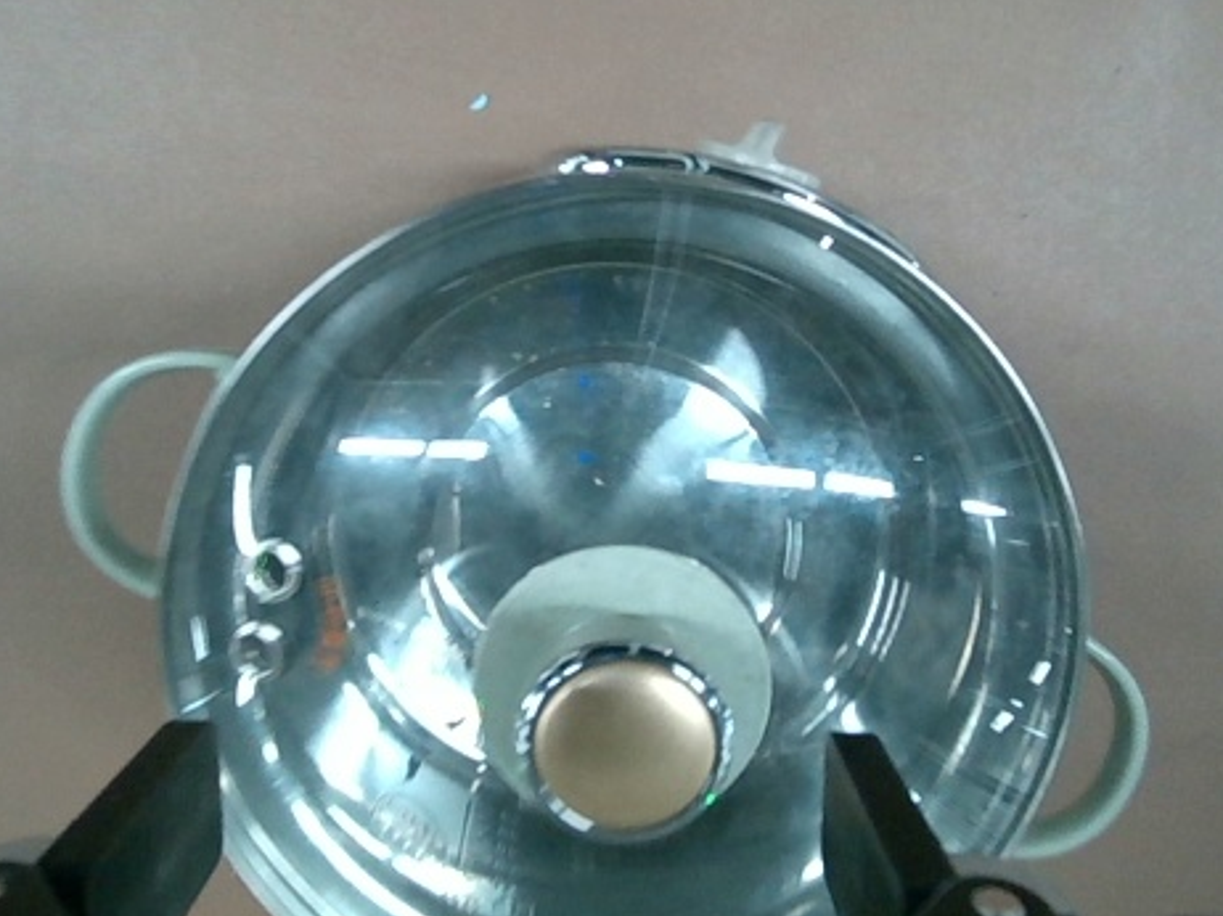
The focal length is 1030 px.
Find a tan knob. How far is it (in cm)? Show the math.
Pixel: (626, 737)
Edge pixels: (562, 684), (687, 809)
Apparent size = sqrt((687 - 562)^2 + (809 - 684)^2) = 177 px
Physical size: about 3.7 cm
Depth = focal length * physical size / apparent size = 1030 * 3.7 / 177 = 21.5 cm
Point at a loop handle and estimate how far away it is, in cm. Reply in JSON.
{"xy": [120, 467], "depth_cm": 39.5}
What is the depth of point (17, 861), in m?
0.111
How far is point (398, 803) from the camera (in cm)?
29.0
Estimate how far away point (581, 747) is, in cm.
20.6
